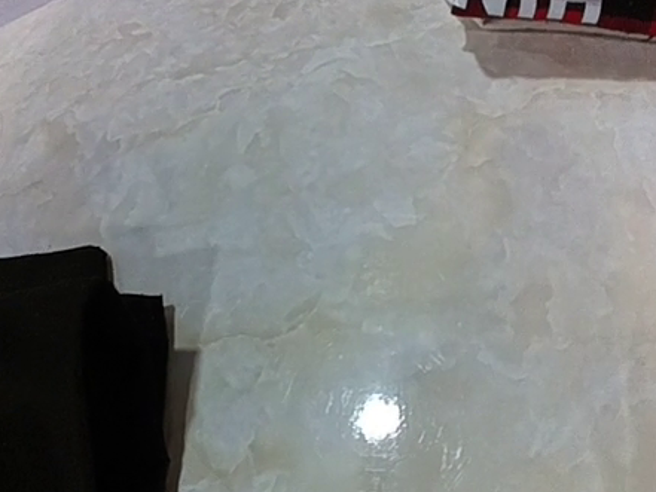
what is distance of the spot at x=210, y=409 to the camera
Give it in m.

0.20 m

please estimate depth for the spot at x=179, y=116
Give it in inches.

11 in

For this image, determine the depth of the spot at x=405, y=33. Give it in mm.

269 mm

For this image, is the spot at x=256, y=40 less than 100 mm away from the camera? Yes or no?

no

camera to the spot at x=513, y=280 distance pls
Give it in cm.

19 cm

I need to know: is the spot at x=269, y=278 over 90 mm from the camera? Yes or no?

yes

